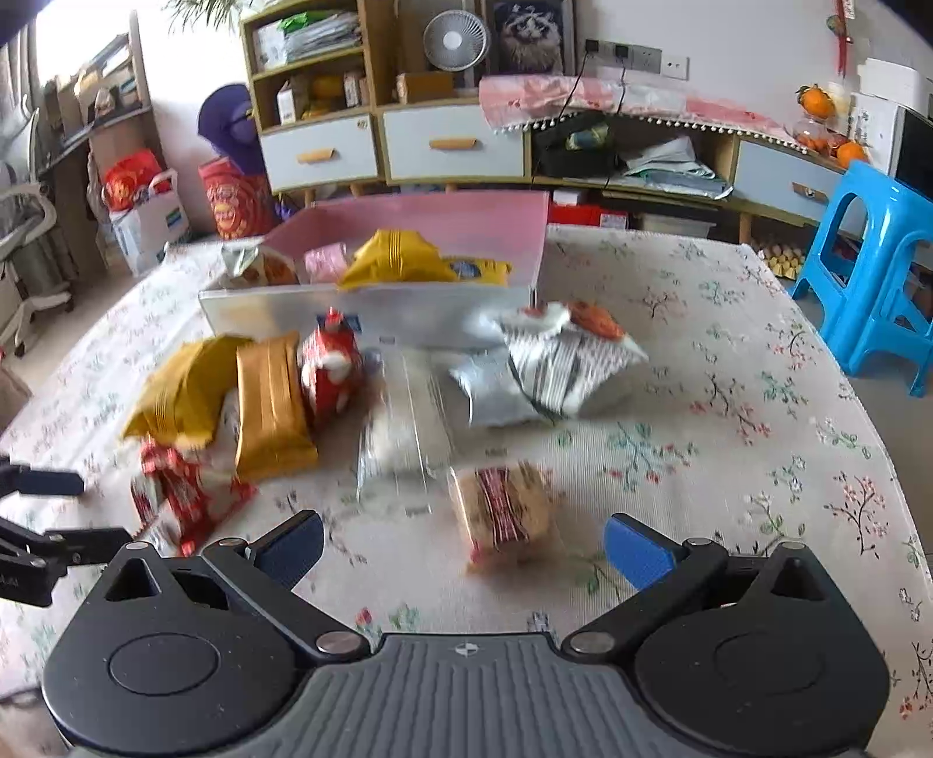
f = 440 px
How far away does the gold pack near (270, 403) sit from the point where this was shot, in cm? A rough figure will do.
Roughly 21 centimetres
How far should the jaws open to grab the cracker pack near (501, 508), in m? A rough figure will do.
Roughly 0.04 metres
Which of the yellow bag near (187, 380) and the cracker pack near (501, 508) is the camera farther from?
The yellow bag
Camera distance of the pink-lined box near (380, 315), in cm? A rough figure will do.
Roughly 26 centimetres
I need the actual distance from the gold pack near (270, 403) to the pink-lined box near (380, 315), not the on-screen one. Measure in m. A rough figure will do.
Roughly 0.09 metres
